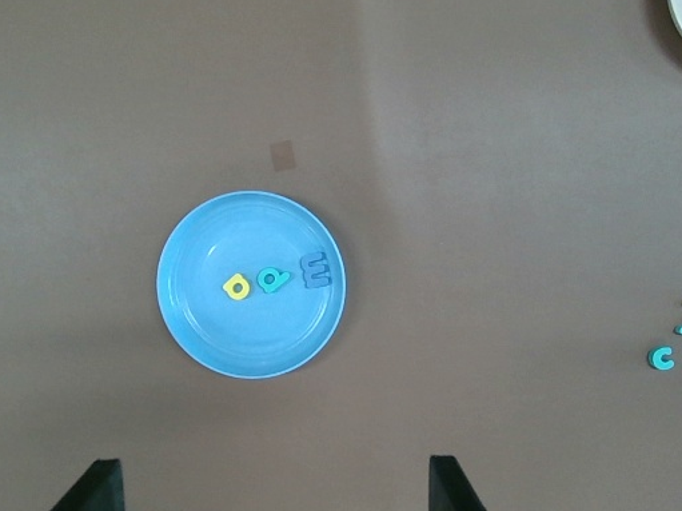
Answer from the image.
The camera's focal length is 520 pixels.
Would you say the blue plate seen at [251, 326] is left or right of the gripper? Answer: Left
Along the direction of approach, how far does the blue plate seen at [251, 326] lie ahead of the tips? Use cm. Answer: Roughly 39.8 cm
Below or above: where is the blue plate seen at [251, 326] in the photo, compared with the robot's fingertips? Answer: Above
